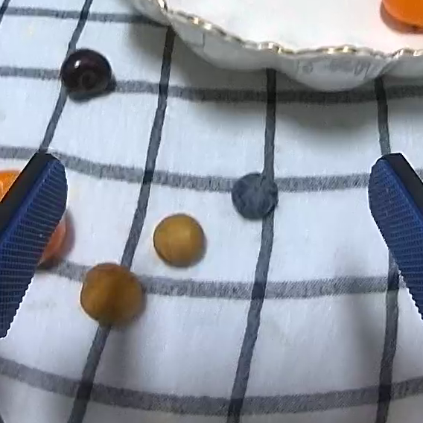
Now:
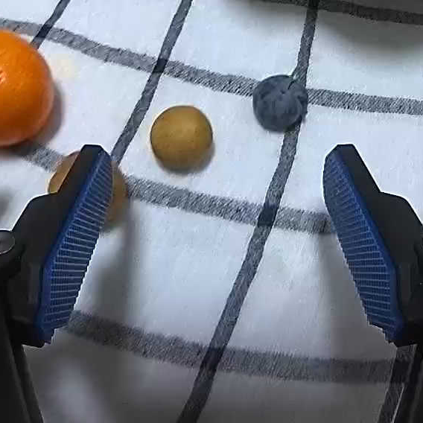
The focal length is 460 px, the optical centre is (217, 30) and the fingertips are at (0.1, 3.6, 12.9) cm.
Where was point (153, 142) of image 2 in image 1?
[157, 247]
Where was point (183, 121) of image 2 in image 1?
[179, 229]
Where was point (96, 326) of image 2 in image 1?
[139, 398]
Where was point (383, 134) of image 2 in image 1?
[345, 208]
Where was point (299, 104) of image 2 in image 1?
[270, 197]
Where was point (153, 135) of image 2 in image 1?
[155, 242]
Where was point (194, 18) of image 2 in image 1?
[170, 127]
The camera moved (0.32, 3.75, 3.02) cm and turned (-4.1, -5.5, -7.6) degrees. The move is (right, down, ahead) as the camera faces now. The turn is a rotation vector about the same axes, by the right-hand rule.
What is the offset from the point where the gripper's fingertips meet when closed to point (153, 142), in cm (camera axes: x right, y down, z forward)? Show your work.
In image 1: (157, 247)
Lens distortion: too large to triangulate
Depth by eye ≈ 15.7 cm
Right of the camera = (x − centre x) × depth ÷ focal length = (153 − 217) × 15.7 ÷ 460 = -2.2 cm
Down from the camera = (y − centre y) × depth ÷ focal length = (142 − 30) × 15.7 ÷ 460 = 3.8 cm
From the fingertips = (right, down, depth) − fingertips = (-2.2, 3.8, 15.7) − (0.1, 3.6, 12.9) = (-2.3, 0.2, 2.8) cm
Between the fingers? no
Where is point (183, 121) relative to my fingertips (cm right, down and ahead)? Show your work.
In image 1: (179, 229)
Lens distortion: too large to triangulate
Depth by eye ≈ 15.6 cm
Right of the camera = (x − centre x) × depth ÷ focal length = (183 − 217) × 15.6 ÷ 460 = -1.2 cm
Down from the camera = (y − centre y) × depth ÷ focal length = (121 − 30) × 15.6 ÷ 460 = 3.1 cm
From the fingertips = (right, down, depth) − fingertips = (-1.2, 3.1, 15.6) − (0.1, 3.6, 12.9) = (-1.3, -0.5, 2.7) cm
Between the fingers? no
